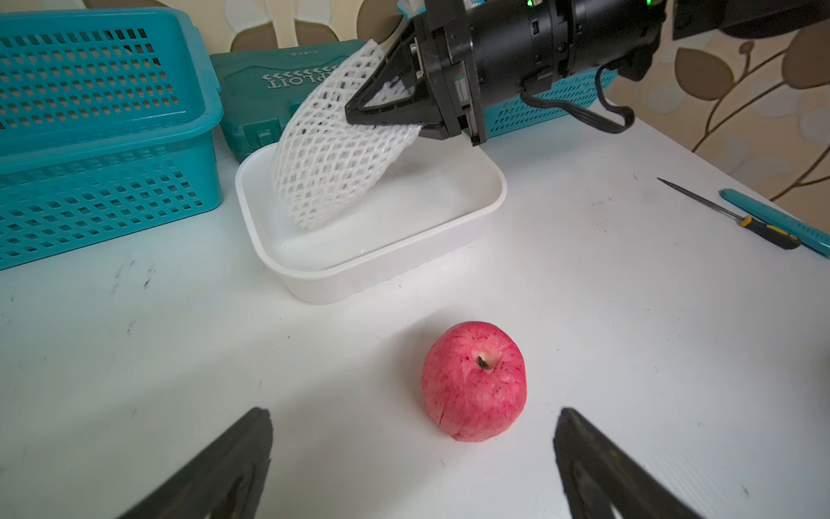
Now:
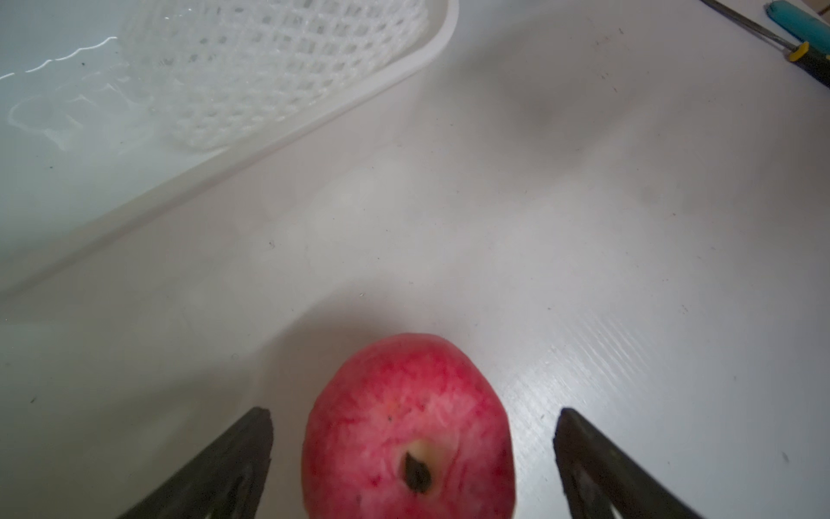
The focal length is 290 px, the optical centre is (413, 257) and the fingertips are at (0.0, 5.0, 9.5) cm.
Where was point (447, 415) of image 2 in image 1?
[496, 343]
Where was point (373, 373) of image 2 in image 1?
[465, 324]
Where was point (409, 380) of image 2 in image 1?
[481, 328]
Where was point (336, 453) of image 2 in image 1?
[451, 347]
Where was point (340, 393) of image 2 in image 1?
[451, 330]
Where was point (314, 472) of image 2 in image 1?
[438, 354]
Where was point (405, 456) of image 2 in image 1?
[478, 357]
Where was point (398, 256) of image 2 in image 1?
[466, 303]
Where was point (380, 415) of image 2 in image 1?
[469, 336]
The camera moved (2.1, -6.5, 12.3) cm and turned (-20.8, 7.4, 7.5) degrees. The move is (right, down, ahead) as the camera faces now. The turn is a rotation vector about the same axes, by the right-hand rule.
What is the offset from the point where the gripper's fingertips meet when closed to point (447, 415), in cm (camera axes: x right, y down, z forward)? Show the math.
Match in image 1: (496, 343)
Lens distortion: small
Corrected for the turn = (496, 343) rotated by (20.8, -7.4, -7.5) degrees = (458, 226)
Shift in y = 226 - 415 = -189 px
Pixels from centre = 226 - 257 = -31 px
Depth = (focal length * move down - pixels from centre * move ahead) / shift = (290 * (-6.5) - (-31) * 12.3) / (-189) = (-1885 - (-381.3)) / (-189) = -1503.7 / (-189) = 8.0 cm
Right of the camera ≈ 0.9 cm
Down from the camera ≈ 4.0 cm
From the fingertips = (right, down, depth) - fingertips = (0.9, 4.0, 8.0) - (0.0, 5.0, 9.5) = (0.9, -1.0, -1.5) cm
Would closing now pinch that exact spot? maybe
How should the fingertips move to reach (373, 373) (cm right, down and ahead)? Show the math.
Match in image 1: (465, 324)
Lens distortion: small
Corrected for the turn = (465, 324) rotated by (20.8, -7.4, -7.5) degrees = (427, 213)
Shift in y = 213 - 373 = -160 px
Pixels from centre = 213 - 257 = -44 px
Depth = (focal length * move down - pixels from centre * move ahead) / shift = (290 * (-6.5) - (-44) * 12.3) / (-160) = (-1885 - (-541.2)) / (-160) = -1343.8 / (-160) = 8.4 cm
Right of the camera ≈ -1.2 cm
Down from the camera ≈ 3.1 cm
From the fingertips = (right, down, depth) - fingertips = (-1.2, 3.1, 8.4) - (0.0, 5.0, 9.5) = (-1.2, -1.9, -1.1) cm
Would closing now pinch that exact spot? no
